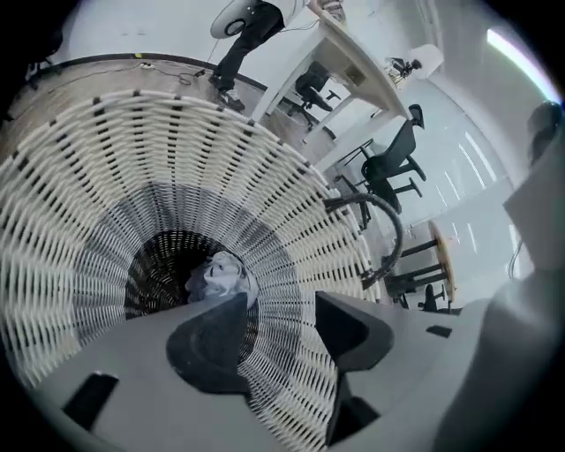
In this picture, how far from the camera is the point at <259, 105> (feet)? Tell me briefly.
About 1.7 ft from the camera.
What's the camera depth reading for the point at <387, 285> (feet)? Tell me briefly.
Estimated at 4.3 ft.
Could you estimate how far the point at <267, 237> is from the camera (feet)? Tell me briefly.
The camera is 0.9 ft from the point at <267, 237>.
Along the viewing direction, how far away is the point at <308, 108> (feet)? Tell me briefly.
About 5.2 ft from the camera.
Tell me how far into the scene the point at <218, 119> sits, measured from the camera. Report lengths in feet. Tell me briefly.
0.4 ft from the camera.
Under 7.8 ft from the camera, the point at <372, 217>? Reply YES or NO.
YES.
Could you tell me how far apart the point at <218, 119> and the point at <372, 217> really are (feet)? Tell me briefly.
The distance is about 7.6 ft.
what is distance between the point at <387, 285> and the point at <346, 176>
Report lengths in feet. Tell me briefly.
Around 5.2 ft, point to point.
